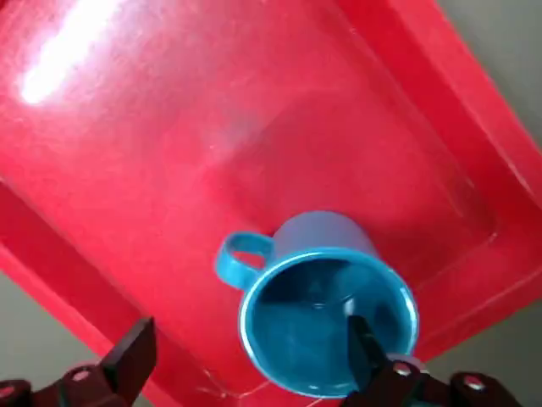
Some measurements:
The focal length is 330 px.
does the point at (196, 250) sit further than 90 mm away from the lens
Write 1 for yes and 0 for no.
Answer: 1
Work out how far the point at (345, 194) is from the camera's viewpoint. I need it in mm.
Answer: approx. 190 mm
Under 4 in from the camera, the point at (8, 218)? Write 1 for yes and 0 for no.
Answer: 0
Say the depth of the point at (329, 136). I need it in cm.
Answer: approx. 18.1 cm
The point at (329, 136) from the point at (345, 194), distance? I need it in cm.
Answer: approx. 3.5 cm
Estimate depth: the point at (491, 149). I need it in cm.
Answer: approx. 15.0 cm
